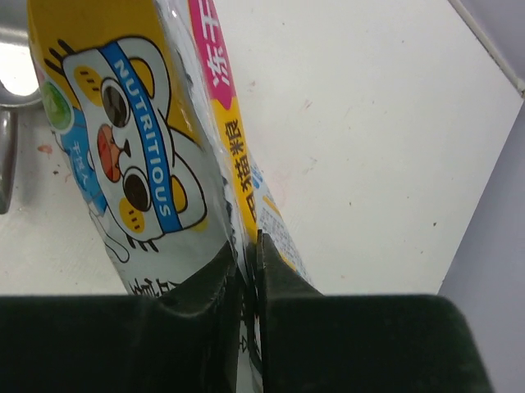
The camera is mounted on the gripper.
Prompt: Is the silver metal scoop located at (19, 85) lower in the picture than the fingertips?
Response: no

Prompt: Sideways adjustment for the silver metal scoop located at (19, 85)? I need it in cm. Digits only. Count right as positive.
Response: -23.5

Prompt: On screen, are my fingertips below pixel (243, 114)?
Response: yes

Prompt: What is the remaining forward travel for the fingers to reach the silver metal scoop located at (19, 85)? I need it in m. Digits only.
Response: 0.209

